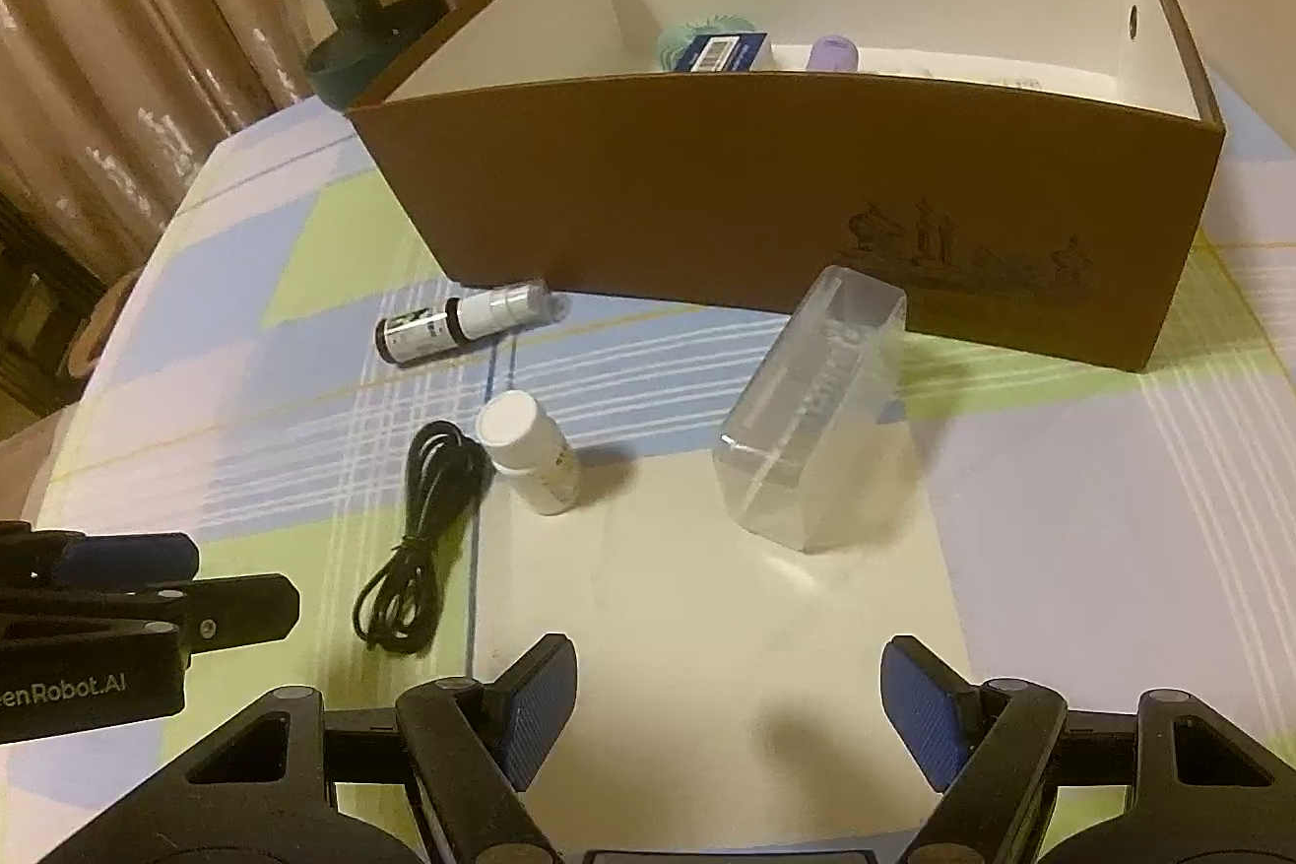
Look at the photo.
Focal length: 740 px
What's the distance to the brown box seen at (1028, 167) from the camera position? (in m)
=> 0.199 meters
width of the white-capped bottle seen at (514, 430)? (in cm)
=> 2.7 centimeters
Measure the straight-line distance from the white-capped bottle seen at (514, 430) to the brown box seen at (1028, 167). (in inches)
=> 7.4 inches
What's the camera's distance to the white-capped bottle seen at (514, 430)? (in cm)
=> 24.2 centimeters
